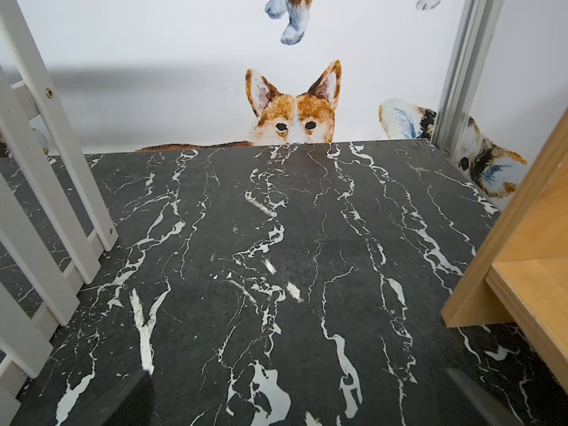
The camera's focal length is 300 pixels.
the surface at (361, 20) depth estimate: 0.416 m
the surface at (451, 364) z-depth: 0.201 m
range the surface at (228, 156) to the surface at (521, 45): 0.394 m
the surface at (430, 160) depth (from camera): 0.417 m
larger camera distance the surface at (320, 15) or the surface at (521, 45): The surface at (320, 15)
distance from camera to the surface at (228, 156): 0.449 m
